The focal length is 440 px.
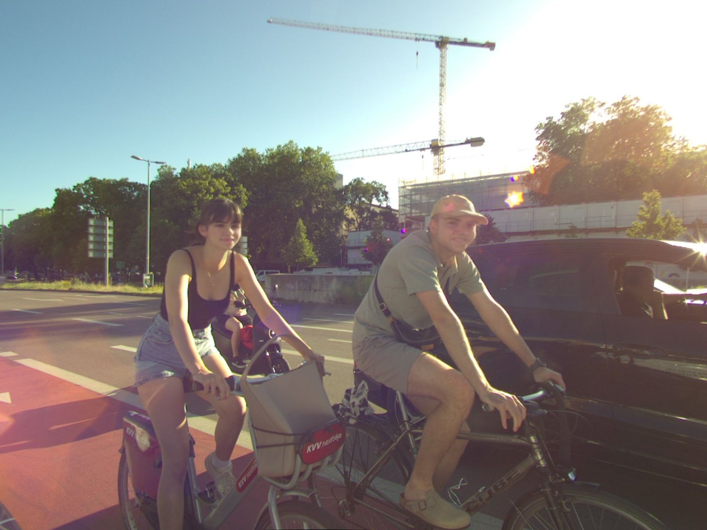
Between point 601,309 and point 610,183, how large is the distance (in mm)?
54161

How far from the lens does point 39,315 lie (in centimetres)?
1466

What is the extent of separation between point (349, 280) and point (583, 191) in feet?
181

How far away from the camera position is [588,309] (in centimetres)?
295

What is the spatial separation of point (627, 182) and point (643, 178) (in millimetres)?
11049

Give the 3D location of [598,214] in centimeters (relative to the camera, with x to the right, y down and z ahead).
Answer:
(2364, -475, 4490)

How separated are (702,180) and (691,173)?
1057cm

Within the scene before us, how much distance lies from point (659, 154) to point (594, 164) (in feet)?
20.5

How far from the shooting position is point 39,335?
993 cm

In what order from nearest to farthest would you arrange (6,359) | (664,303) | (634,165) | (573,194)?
(664,303) < (6,359) < (634,165) < (573,194)

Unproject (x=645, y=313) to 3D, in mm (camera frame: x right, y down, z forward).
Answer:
(1660, 271, 2667)

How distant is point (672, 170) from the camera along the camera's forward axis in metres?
48.3

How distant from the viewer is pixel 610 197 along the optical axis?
5003 cm

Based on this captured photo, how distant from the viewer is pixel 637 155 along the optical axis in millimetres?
48878

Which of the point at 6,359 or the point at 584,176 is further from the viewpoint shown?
the point at 584,176

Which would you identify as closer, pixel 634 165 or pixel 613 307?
pixel 613 307

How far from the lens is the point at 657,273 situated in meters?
3.57

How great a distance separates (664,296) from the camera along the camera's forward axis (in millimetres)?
3467

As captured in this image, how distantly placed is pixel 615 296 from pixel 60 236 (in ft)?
299

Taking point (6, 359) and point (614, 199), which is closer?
point (6, 359)

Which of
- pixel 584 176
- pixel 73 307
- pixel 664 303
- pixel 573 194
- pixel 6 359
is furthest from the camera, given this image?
pixel 584 176

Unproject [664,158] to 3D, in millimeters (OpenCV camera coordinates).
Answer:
(35432, -11844, 53501)

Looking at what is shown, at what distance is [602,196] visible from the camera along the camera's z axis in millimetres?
50917
